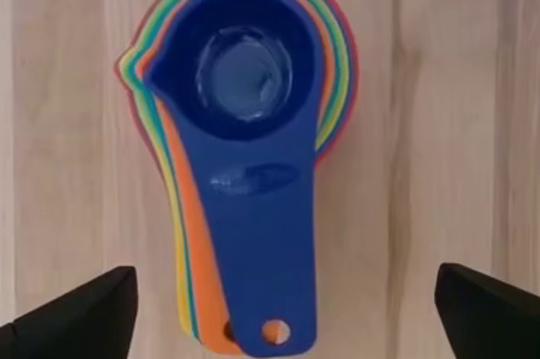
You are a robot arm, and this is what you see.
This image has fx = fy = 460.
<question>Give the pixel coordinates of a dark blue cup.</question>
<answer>(244,75)</answer>
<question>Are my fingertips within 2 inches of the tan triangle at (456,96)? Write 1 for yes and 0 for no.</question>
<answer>no tan triangle in this image</answer>
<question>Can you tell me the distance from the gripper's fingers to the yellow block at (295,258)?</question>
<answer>no yellow block in this image</answer>
